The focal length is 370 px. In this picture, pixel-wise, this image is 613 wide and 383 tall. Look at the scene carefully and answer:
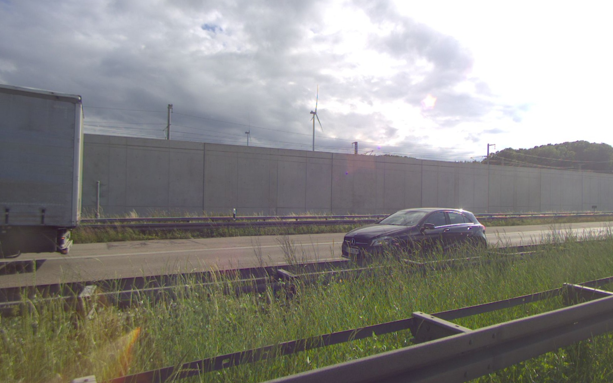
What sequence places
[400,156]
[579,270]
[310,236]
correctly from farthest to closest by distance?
[400,156] → [310,236] → [579,270]

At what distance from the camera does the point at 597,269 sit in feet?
14.2

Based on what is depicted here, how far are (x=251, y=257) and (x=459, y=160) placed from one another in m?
32.3

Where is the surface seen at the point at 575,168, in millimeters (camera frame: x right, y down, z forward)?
(35775, -2986, 48572)

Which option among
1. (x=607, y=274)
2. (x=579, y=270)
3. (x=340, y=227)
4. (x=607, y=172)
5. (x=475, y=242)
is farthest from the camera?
(x=607, y=172)

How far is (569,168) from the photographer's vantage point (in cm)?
4784

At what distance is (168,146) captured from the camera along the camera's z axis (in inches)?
910

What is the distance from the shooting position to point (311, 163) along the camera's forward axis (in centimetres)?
2824

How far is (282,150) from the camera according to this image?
27048mm

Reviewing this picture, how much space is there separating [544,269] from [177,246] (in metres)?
10.9

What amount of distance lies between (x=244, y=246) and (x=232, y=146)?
13.8 meters

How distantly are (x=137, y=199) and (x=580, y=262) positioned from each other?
902 cm

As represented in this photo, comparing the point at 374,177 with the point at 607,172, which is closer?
the point at 374,177

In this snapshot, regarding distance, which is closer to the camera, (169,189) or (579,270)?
(579,270)

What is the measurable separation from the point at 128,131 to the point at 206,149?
15168 mm

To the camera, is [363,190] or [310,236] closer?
[310,236]

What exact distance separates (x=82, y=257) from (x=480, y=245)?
387 inches

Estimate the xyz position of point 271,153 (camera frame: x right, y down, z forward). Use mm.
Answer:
(-2496, -2620, 26542)

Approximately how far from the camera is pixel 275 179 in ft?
87.7

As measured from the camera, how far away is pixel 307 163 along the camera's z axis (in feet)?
92.0

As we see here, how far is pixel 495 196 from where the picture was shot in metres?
39.8

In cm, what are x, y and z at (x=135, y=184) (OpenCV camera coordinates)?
(-428, -16, 924)

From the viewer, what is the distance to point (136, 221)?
9.28 metres
